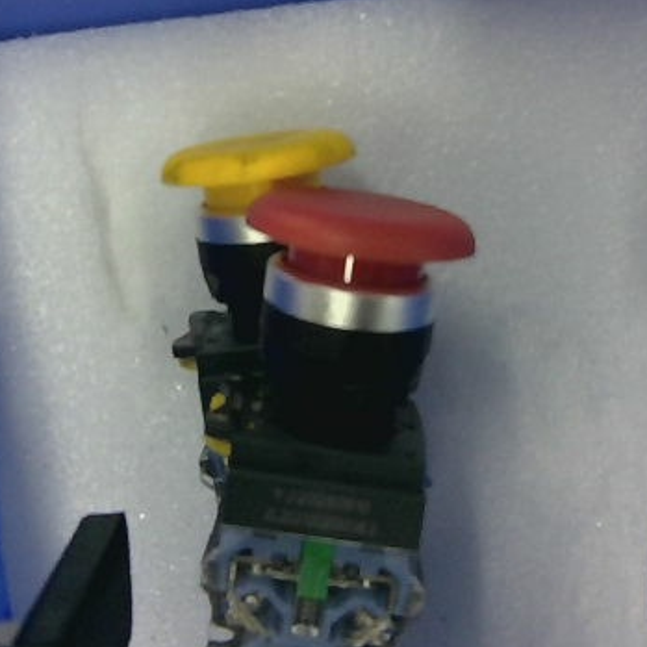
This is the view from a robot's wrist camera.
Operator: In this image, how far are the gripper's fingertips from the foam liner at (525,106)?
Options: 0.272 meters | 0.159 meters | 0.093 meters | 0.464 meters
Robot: 0.093 meters
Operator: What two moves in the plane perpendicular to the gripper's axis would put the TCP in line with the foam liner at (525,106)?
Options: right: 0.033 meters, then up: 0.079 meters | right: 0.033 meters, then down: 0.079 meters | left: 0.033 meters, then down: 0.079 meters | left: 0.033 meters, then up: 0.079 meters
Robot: right: 0.033 meters, then up: 0.079 meters
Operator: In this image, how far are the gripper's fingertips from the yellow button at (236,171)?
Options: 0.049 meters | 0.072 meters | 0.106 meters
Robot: 0.072 meters
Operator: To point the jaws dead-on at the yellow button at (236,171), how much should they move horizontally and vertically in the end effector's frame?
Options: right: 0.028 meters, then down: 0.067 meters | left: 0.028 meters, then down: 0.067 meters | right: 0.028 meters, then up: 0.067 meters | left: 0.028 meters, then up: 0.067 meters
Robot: left: 0.028 meters, then up: 0.067 meters
